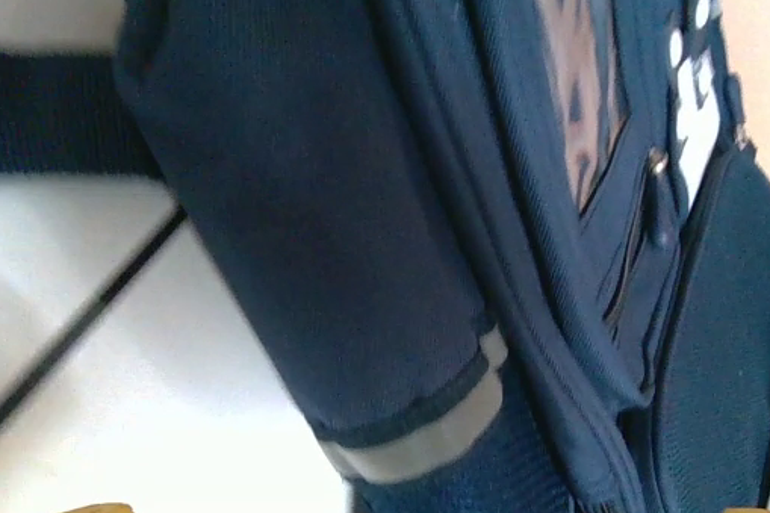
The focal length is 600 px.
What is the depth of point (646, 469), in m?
0.20
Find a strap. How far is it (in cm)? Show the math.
Position in the image: (15, 114)
Opposite edges: (47, 172), (50, 55)
Size in the image = sqrt((50 - 47)**2 + (172 - 55)**2) = 117 px
Real size ~ 2.2 cm
Distance = focal length * real size / size in the image = 600 * 2.2 / 117 = 11.3 cm
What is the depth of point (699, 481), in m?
0.22
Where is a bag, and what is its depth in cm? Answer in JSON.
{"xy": [472, 189], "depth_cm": 12.4}
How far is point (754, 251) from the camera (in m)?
0.31
